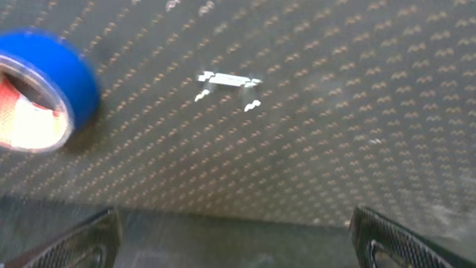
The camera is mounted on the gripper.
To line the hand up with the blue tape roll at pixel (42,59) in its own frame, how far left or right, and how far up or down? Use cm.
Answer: left 14.9 cm, then up 3.9 cm
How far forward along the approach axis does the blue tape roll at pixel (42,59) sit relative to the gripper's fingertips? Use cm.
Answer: ~11.2 cm
